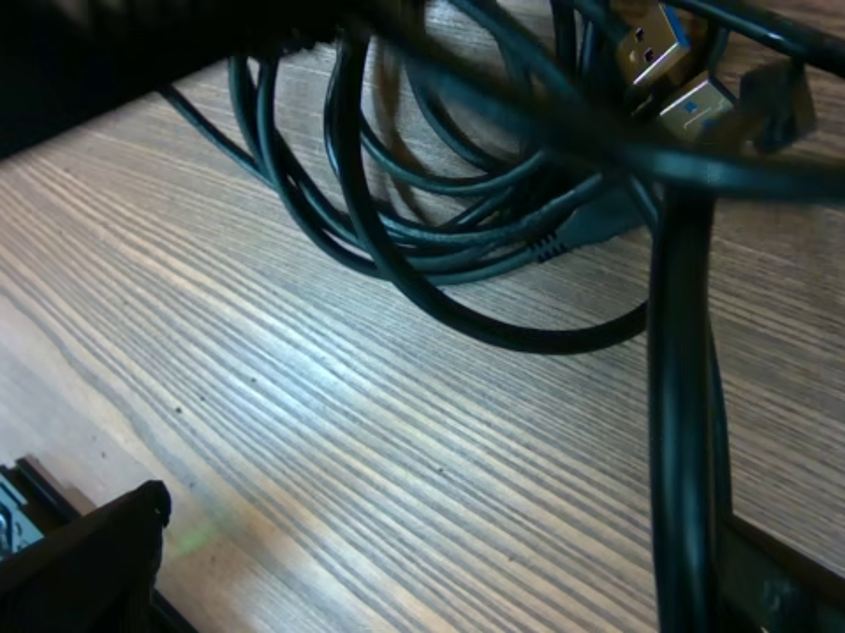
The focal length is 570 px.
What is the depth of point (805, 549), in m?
0.154
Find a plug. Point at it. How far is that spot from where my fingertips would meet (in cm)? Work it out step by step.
Where the fingertips would meet: at (419, 524), depth ≈ 9.5 cm
Plug: at (701, 102), depth ≈ 12.9 cm
Forward = object depth − fingertip depth = 12.9 − 9.5 = 3.4 cm
Right of the fingertips ≈ 6.4 cm
Down from the fingertips ≈ -8.3 cm
Straight-line distance = √(forward² + right² + down²) = √(3.4² + 6.4² + (-8.3)²) = 11.0 cm
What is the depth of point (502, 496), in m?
0.203
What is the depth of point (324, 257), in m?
0.228
